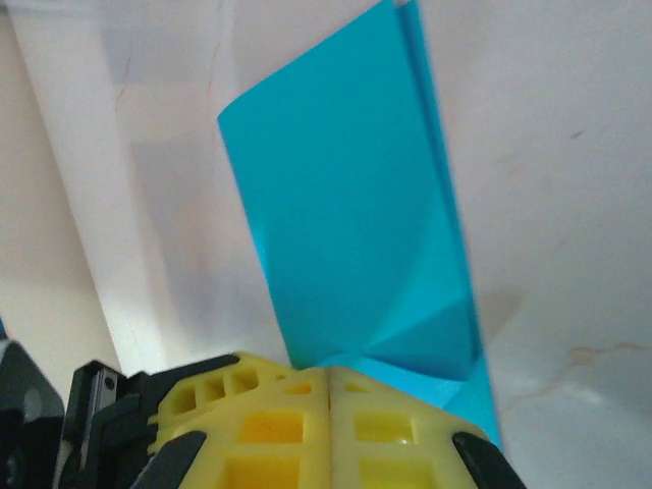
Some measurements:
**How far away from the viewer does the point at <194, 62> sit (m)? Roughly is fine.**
The point at <194, 62> sits about 0.18 m away.

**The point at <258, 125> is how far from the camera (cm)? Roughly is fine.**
The camera is 15 cm from the point at <258, 125>.

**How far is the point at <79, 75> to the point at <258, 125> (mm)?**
About 301 mm, straight-line.

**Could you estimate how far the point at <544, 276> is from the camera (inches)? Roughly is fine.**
I'd say 3 in.

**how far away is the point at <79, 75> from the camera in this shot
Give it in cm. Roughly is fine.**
The camera is 36 cm from the point at <79, 75>.

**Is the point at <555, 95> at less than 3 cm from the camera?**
no

